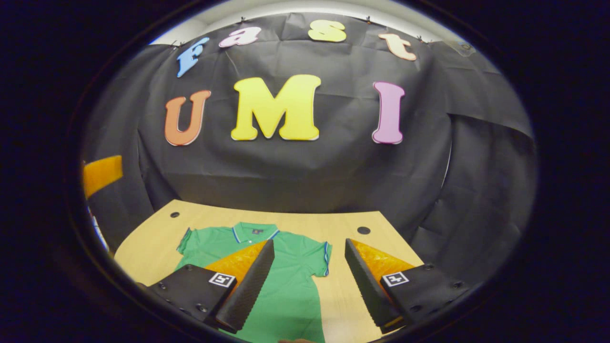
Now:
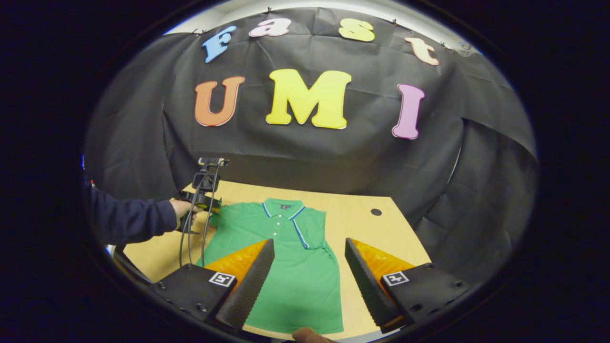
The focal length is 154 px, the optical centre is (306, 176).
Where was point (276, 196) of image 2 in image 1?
[247, 220]
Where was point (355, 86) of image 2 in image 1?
[326, 90]
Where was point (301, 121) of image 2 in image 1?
[268, 134]
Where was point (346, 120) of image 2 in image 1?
[318, 129]
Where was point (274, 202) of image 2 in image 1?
[245, 226]
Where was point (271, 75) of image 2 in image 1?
[236, 86]
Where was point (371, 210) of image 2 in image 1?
[358, 229]
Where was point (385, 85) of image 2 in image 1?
[359, 86]
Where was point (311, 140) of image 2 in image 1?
[281, 155]
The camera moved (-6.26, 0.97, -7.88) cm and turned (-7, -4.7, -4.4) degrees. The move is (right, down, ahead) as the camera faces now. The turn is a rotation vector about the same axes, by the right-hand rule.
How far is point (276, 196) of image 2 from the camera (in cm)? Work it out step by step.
Match in image 1: (247, 220)
Lens distortion: too large to triangulate
Depth by eye ~ 69.1 cm
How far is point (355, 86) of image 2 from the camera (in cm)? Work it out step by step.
Match in image 1: (326, 90)
Lens distortion: too large to triangulate
Depth by eye ~ 52.1 cm
